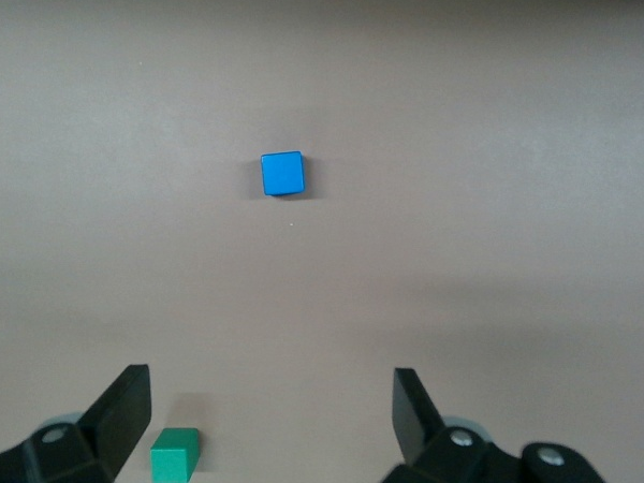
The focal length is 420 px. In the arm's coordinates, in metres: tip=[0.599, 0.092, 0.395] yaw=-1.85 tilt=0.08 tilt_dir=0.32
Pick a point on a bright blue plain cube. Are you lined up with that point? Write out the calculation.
Bright blue plain cube: pixel (282, 166)
Spot straight below the gripper: (306, 255)
Offset right in the picture ≈ -0.026 m
Offset up in the picture ≈ 0.115 m
Picture right, in the arm's axes = (cos(yaw), sin(yaw)) = (cos(-1.85), sin(-1.85)) = (-0.276, -0.961)
Picture up, in the arm's axes = (-sin(yaw), cos(yaw)) = (0.961, -0.276)
Move = offset right × picture right + offset up × picture up = -0.026 × (-0.276, -0.961) + 0.115 × (0.961, -0.276) = (0.118, -0.007) m
Target = tip + move = (0.599, 0.092) + (0.118, -0.007) = (0.717, 0.085) m
Length of the move = √(0.118² + (-0.007)²) = 0.118 m
Lined up (within 0.02 m)? 0.118 ≥ 0.02, so no
